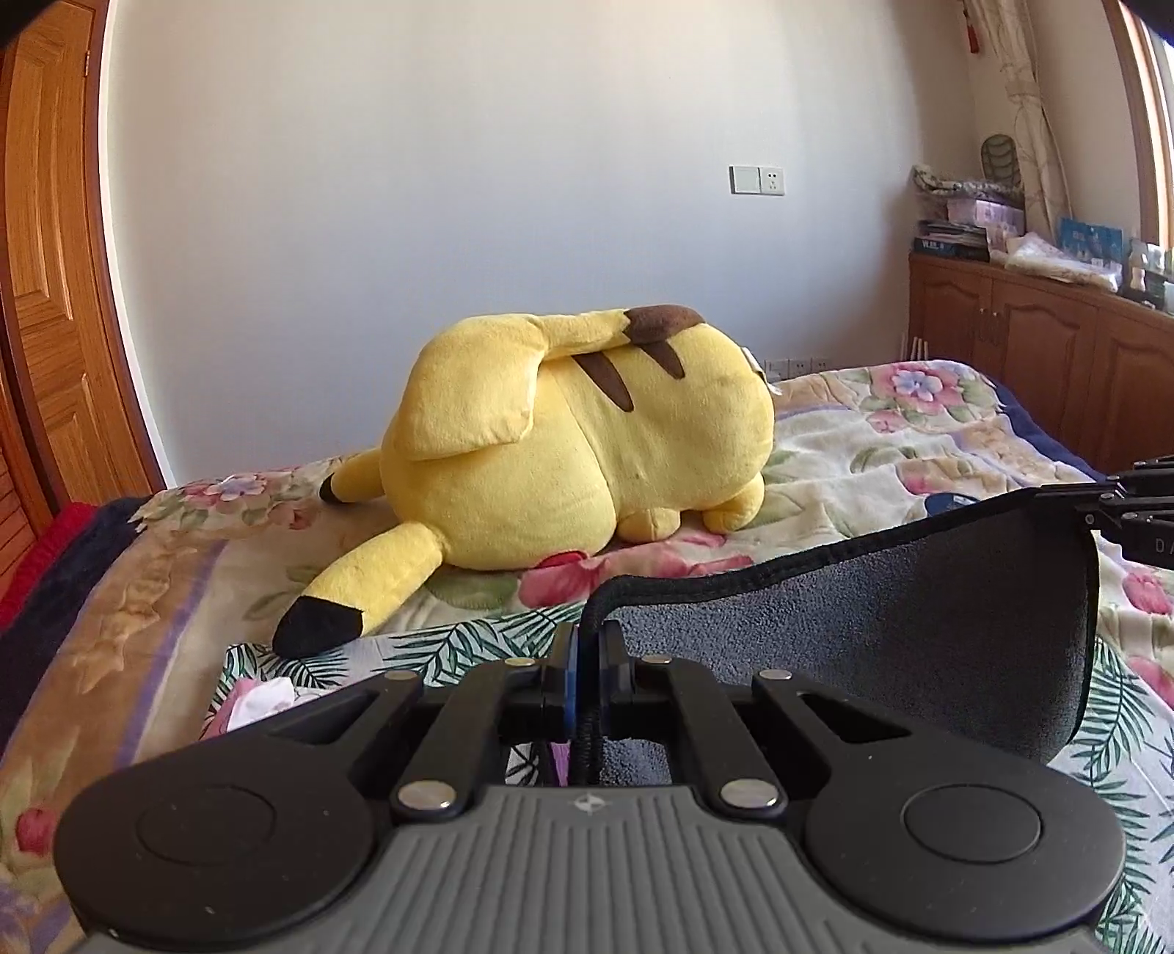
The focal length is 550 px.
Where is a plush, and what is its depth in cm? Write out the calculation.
Position in the image: (536, 439)
Edge pixels: (463, 321), (535, 565)
Size in the image = √((535 − 463)² + (565 − 321)²) = 254 px
Actual size ≈ 21.8 cm
Distance from the camera = focal length × actual size / size in the image = 550 × 21.8 / 254 = 47.2 cm
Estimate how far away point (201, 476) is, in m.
1.350
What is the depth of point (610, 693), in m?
0.100
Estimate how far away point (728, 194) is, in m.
1.266
